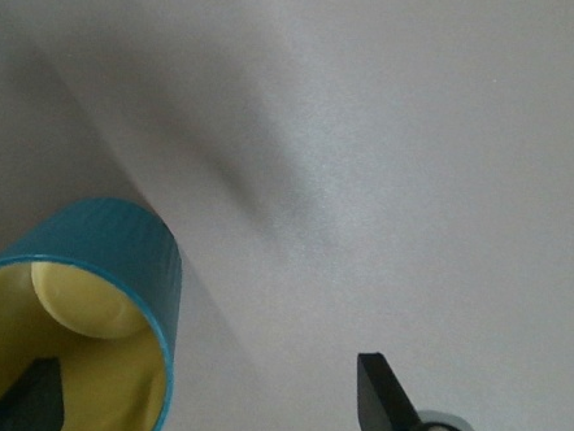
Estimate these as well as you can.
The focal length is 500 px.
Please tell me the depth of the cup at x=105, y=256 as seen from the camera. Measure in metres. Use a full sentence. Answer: The distance from the camera to the cup at x=105, y=256 comes out to 0.163 m.
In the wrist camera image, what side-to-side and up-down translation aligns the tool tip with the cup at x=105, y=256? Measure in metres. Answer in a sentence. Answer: Centering the claw on the cup at x=105, y=256 means moving it 0.034 m to the left and 0.034 m up.
